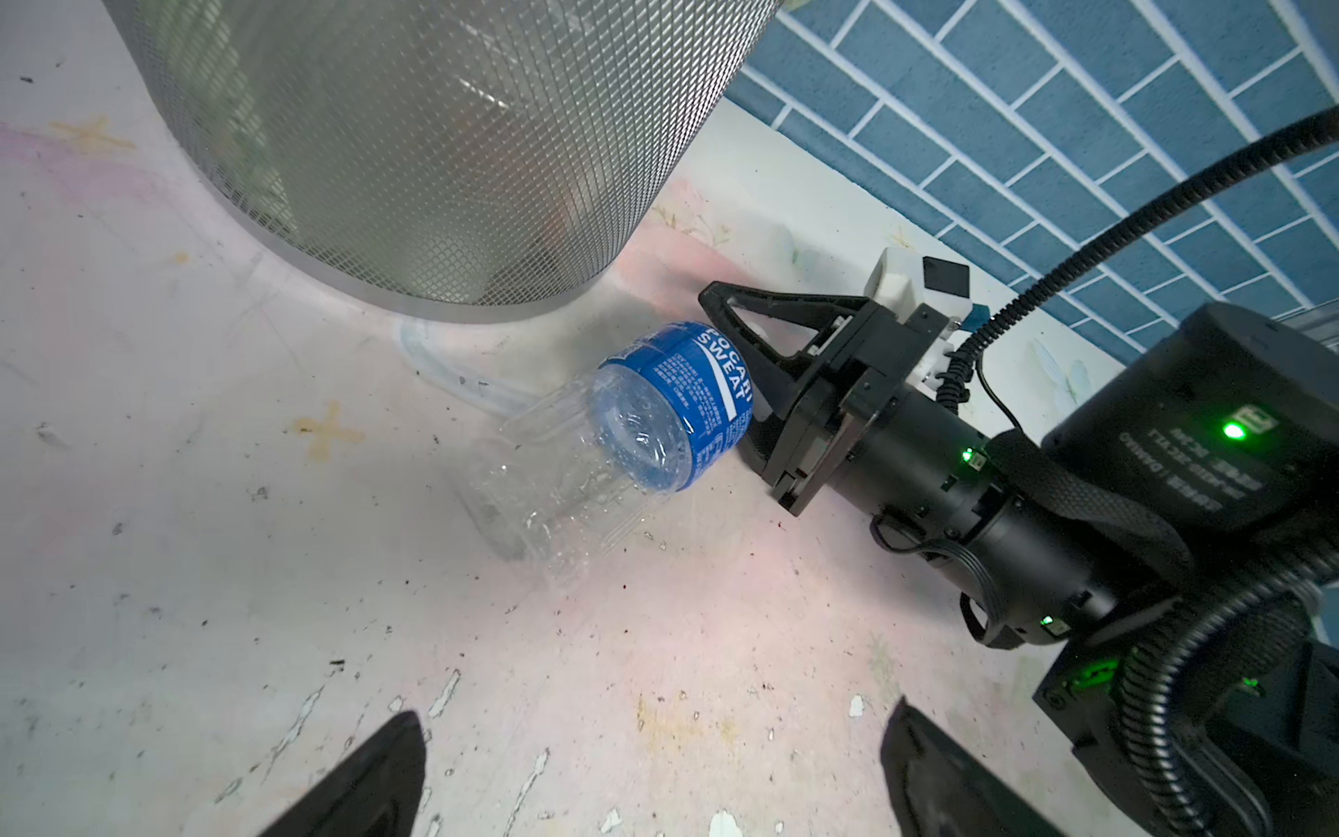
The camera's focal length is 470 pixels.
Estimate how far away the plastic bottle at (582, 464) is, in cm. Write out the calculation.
Real span ≈ 13.2 cm
Endpoints: (488, 540), (732, 346)
Apparent span = sqrt((732 - 488)^2 + (540 - 346)^2) = 312 px
Depth = focal length * real span / apparent span = 470 * 13.2 / 312 = 19.9 cm
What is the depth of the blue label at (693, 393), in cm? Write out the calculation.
Real span ≈ 5.9 cm
Endpoints: (654, 333), (729, 448)
Apparent span = sqrt((729 - 654)^2 + (448 - 333)^2) = 137 px
Depth = focal length * real span / apparent span = 470 * 5.9 / 137 = 20.2 cm
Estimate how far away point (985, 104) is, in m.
0.390
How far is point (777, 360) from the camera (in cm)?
21.0
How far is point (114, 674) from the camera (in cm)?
14.4
